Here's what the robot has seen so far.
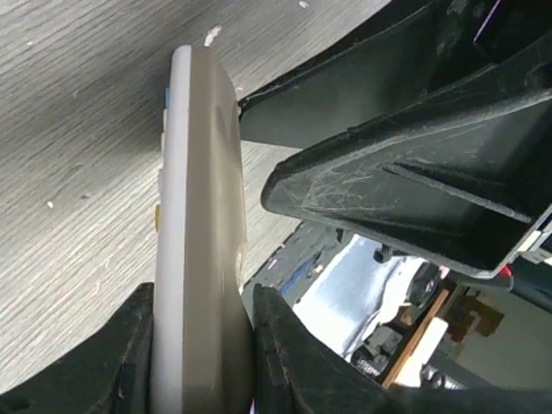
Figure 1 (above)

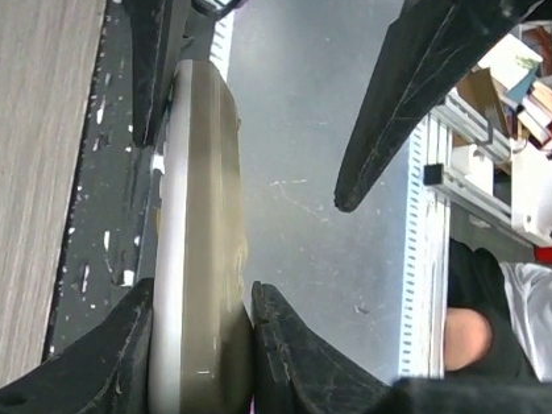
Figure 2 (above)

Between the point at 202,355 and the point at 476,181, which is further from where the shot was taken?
point at 476,181
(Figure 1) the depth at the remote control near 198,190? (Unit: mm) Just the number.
135
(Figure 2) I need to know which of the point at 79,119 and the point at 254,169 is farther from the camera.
point at 254,169
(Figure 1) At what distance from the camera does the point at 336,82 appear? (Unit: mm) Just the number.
198
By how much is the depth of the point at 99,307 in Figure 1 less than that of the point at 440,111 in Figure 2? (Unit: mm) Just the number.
602
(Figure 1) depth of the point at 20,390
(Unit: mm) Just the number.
75
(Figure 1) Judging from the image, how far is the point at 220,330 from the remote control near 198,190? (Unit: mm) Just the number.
38
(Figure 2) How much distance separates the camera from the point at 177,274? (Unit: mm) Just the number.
115
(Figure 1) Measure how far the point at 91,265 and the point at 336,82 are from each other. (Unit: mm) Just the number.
111
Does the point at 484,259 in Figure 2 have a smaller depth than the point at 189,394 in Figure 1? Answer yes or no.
no
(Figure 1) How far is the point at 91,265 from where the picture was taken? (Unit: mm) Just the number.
208
